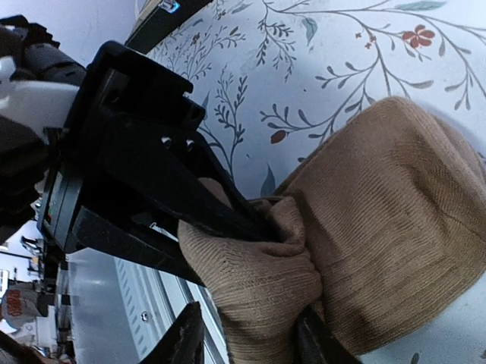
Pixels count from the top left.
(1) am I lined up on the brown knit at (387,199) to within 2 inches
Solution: No
